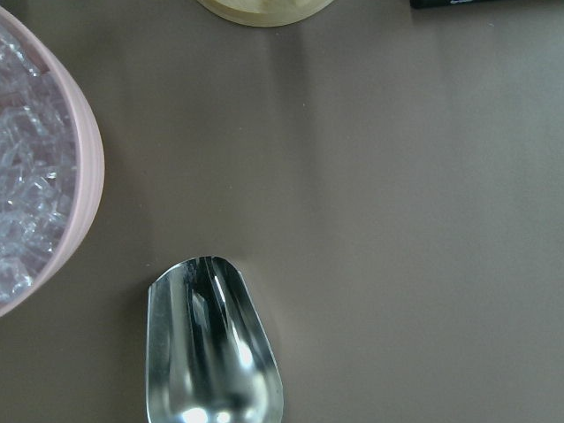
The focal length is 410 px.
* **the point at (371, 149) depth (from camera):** 30.7 centimetres
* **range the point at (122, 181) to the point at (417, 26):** 25.1 centimetres
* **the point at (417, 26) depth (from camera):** 30.0 centimetres
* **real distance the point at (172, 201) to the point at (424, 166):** 19.4 centimetres
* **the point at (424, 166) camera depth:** 30.7 centimetres
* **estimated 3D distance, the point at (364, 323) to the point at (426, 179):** 12.0 centimetres
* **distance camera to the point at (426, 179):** 30.8 centimetres
